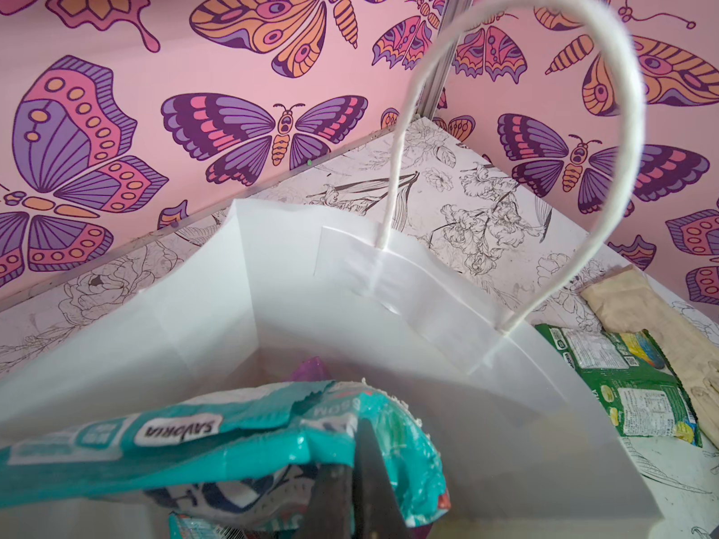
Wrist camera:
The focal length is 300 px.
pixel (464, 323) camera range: 5.5 inches
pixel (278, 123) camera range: 19.4 inches
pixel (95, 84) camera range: 12.1 inches
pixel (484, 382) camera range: 5.8 inches
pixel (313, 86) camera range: 19.5 inches
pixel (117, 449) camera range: 3.5 inches
